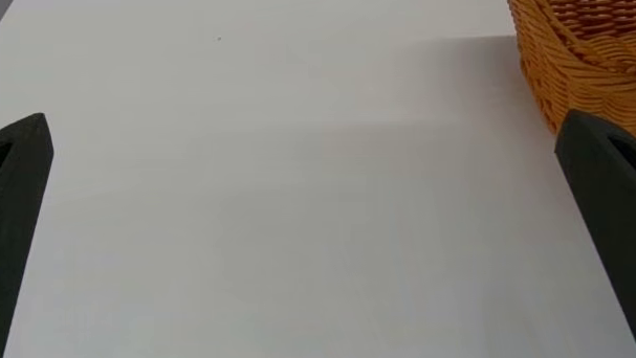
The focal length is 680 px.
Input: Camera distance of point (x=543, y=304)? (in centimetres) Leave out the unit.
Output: 34
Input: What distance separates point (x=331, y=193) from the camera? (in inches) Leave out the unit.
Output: 16
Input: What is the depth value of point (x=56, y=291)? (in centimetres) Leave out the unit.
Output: 35
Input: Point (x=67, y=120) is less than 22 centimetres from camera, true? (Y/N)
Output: N
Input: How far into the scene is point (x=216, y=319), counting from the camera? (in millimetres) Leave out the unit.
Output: 335
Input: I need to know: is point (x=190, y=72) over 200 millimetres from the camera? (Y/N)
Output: Y
